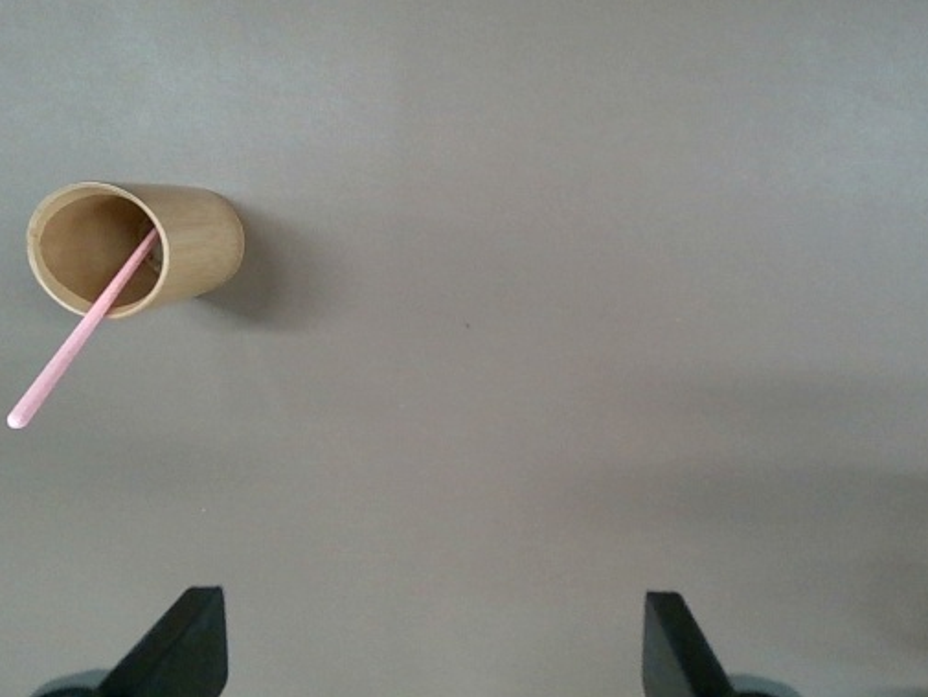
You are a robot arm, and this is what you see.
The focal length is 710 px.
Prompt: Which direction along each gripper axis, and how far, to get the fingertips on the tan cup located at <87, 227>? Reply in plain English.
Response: 24.5 cm to the left, 10.3 cm up and 30.6 cm forward, gripper frame.

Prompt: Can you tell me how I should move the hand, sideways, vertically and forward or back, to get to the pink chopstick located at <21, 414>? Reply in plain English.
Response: The move is 22.2 cm to the left, 0.5 cm up and 19.3 cm forward.

